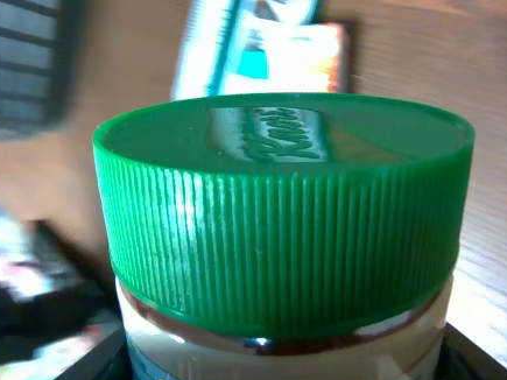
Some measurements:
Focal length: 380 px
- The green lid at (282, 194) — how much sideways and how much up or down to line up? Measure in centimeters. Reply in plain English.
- Jog 0 cm to the right and 5 cm up.
